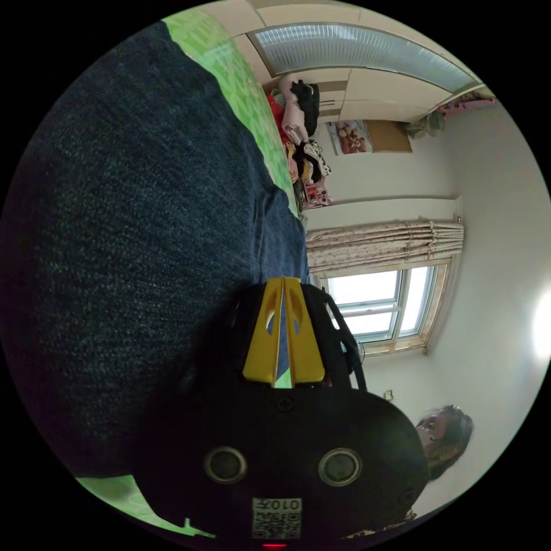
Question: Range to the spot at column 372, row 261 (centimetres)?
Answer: 177.8 centimetres

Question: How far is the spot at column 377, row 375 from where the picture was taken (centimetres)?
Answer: 214.0 centimetres

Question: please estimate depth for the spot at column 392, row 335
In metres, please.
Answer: 2.413 metres

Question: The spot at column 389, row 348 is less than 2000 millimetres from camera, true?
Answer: no

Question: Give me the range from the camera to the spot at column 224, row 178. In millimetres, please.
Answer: 117 millimetres

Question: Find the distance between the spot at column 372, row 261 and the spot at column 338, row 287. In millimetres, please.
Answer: 808 millimetres

